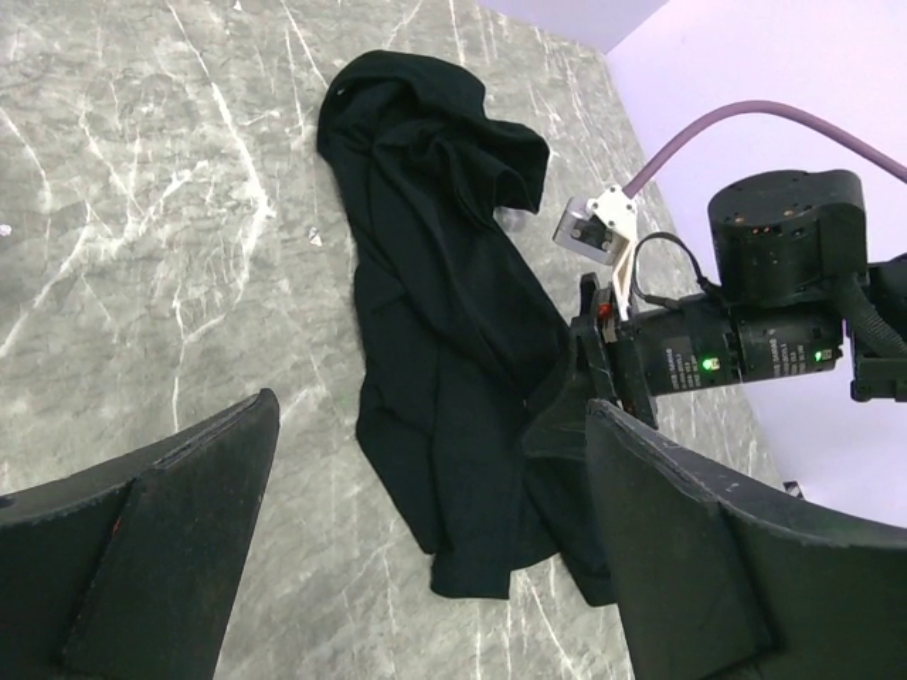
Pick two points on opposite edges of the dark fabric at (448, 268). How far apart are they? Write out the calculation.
Physical size ≈ 41.7 cm
Edges: (418, 55), (496, 596)
Apparent size = √((496 − 418)² + (596 − 55)²) = 547 px
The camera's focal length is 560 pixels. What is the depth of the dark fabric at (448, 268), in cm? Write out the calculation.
Distance from the camera = focal length × physical size / apparent size = 560 × 41.7 / 547 = 42.7 cm
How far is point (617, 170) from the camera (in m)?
0.747
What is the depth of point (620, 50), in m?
0.850
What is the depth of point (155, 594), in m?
0.089
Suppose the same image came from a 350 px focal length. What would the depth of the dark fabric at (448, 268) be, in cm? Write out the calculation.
Distance from the camera = focal length × physical size / apparent size = 350 × 41.7 / 547 = 26.7 cm
